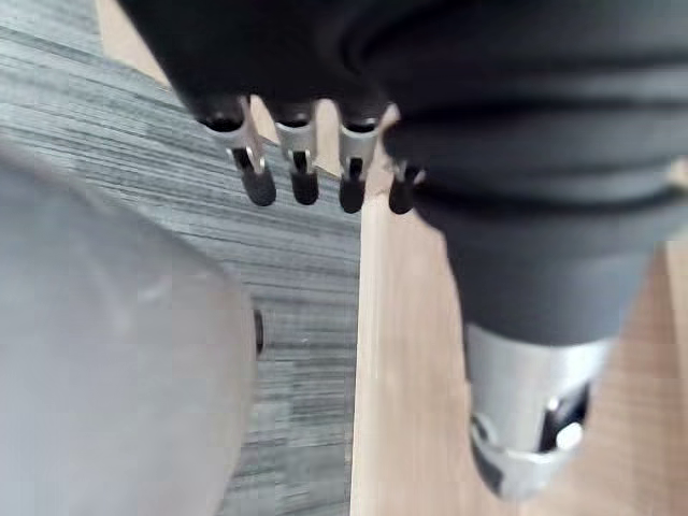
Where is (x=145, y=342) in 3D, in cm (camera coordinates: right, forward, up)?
(-5.3, 8.3, -1.9)

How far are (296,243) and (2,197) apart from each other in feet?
1.61

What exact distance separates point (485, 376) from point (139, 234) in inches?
3.52

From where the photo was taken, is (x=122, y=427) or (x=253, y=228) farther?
(x=253, y=228)

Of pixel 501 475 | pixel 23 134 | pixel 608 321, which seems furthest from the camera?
pixel 23 134

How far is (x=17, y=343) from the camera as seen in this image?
0.06 metres

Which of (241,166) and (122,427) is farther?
(241,166)

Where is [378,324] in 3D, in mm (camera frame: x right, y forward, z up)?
(43, 543, -97)

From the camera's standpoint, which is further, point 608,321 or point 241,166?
point 241,166

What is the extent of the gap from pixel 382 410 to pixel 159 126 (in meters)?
0.55

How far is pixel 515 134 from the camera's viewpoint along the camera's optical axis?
0.137 feet

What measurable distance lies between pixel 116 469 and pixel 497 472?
8.9 cm

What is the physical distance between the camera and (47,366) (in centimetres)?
6.6

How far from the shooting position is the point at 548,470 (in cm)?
6.9

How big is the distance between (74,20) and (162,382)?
607 millimetres

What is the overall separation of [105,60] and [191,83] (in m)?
0.54

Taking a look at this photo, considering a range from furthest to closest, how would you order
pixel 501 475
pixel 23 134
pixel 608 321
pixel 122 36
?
pixel 23 134 > pixel 122 36 > pixel 501 475 > pixel 608 321

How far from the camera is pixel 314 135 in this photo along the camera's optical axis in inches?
5.70

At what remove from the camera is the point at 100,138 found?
43.8 cm

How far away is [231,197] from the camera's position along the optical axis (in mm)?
511

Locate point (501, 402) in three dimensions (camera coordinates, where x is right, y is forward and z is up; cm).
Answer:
(2.8, 6.2, -2.6)

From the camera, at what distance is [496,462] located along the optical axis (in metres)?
0.07

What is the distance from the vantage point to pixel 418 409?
1.803ft
